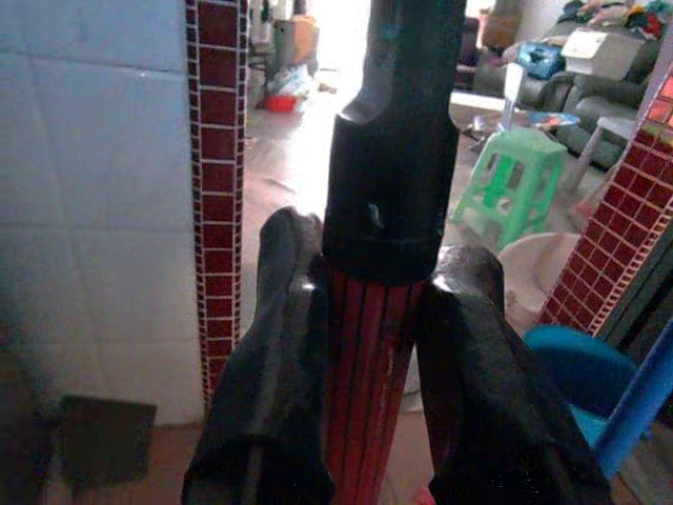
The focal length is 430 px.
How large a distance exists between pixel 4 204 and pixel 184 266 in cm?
24.4

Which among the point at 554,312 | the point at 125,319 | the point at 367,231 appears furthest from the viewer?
the point at 554,312

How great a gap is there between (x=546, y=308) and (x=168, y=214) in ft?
3.229

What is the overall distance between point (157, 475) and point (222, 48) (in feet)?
2.456

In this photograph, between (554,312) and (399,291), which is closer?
(399,291)

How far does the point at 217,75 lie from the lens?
0.529m

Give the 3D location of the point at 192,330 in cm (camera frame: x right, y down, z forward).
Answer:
(-25.6, 14.0, 74.0)

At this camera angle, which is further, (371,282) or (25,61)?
(25,61)

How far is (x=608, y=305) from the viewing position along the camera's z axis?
3.249 ft

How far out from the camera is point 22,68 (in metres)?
0.491

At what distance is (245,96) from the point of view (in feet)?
1.809

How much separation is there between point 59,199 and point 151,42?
250 millimetres

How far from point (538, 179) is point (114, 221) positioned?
1485 mm

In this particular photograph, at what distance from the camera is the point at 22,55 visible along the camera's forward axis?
1.589 feet

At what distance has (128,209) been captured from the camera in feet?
1.978

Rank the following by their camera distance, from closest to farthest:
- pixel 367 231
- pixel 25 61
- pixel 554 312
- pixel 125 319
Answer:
pixel 367 231
pixel 25 61
pixel 125 319
pixel 554 312

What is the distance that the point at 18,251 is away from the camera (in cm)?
60.7

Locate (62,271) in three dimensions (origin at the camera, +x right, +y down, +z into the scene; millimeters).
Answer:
(-417, 33, 637)

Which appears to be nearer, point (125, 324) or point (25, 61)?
point (25, 61)

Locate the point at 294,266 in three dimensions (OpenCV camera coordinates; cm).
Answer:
(-0.8, 0.3, 7.9)

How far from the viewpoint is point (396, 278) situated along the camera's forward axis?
3.01 inches

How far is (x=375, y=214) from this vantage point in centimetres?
7.1
